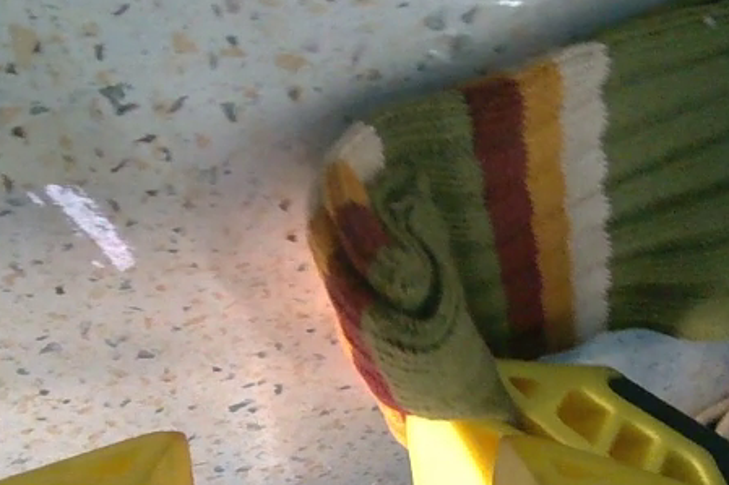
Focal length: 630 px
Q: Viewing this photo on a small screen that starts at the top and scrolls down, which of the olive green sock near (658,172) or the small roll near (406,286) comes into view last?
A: The small roll
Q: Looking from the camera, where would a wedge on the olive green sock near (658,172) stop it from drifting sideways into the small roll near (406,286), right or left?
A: Left
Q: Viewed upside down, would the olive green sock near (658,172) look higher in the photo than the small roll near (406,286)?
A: No
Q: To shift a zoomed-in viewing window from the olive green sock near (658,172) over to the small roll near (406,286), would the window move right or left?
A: Left
